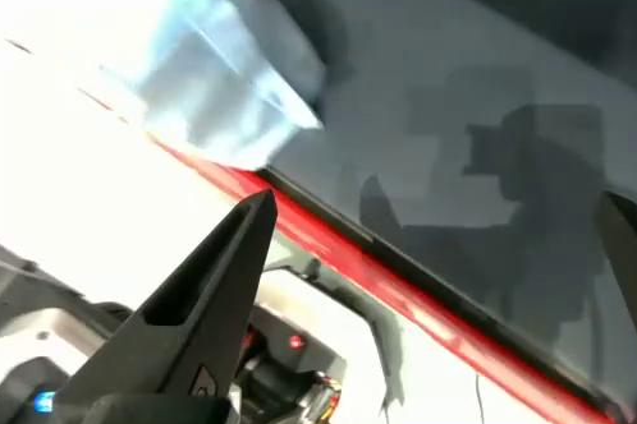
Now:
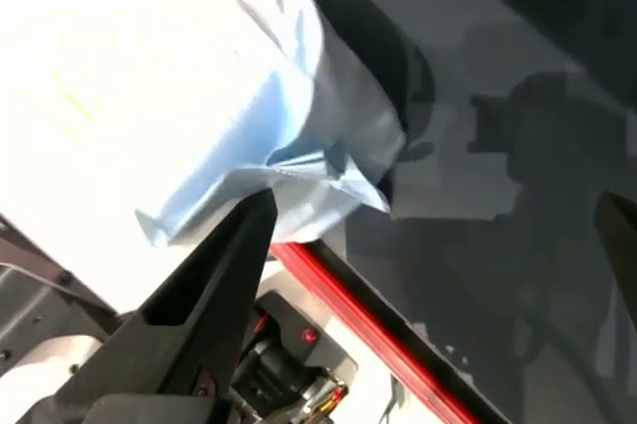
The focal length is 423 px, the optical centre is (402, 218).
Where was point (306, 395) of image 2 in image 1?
[302, 403]
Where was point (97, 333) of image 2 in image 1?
[65, 306]
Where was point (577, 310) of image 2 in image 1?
[430, 150]
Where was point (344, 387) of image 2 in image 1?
[340, 390]
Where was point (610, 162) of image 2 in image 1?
[440, 32]
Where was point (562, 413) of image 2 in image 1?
[429, 234]
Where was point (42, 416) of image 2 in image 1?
[15, 384]
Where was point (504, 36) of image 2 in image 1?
out of view
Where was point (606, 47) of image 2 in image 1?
out of view
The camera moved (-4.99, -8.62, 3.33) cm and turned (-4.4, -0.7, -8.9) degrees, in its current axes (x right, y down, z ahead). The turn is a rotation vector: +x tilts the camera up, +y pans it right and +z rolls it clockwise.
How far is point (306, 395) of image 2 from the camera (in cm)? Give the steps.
In image 1: (302, 403)
Lens distortion: small
Without the rotation = (302, 403) rotated by (4.4, 0.7, 8.9) degrees = (286, 349)
Shift in y = 349 - 395 = -46 px
Pixels from centre = 349 - 218 = 131 px
Depth = (focal length * move down - pixels from centre * move ahead) / shift = (423 * (-8.62) - 131 * 3.33) / (-46) = (-3646.26 - 436.23) / (-46) = -4082.49 / (-46) = 88.7 cm
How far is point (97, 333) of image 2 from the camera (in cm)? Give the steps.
In image 1: (65, 306)
Lens distortion: small
Without the rotation = (65, 306) rotated by (4.4, 0.7, 8.9) degrees = (69, 220)
Shift in y = 220 - 333 = -113 px
Pixels from centre = 220 - 218 = 2 px
Depth = (focal length * move down - pixels from centre * move ahead) / shift = (423 * (-8.62) - 2 * 3.33) / (-113) = (-3646.26 - 6.66) / (-113) = -3652.92 / (-113) = 32.3 cm
